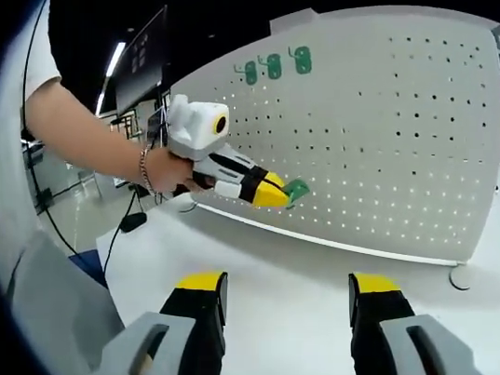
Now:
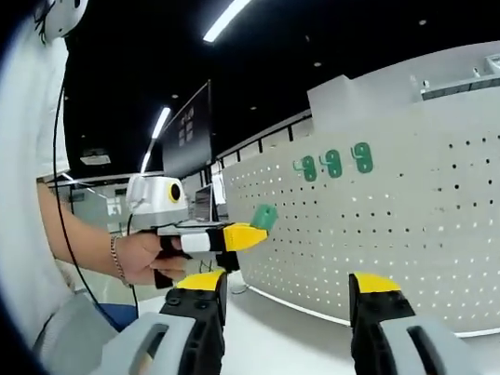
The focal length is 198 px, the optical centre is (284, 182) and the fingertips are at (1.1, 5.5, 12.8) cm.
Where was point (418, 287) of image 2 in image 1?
[372, 210]
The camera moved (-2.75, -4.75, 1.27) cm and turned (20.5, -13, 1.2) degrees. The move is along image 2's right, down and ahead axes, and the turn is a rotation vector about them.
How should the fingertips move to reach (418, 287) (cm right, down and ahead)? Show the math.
In image 1: (372, 210)
Lens distortion: too large to triangulate
Depth by eye ~ 21.4 cm
Right of the camera ~ 20.0 cm
Down from the camera ~ 15.7 cm
From the fingertips = (right, down, depth) - fingertips = (20.0, 15.7, 21.4) - (1.1, 5.5, 12.8) = (18.9, 10.2, 8.6) cm
Between the fingers? no
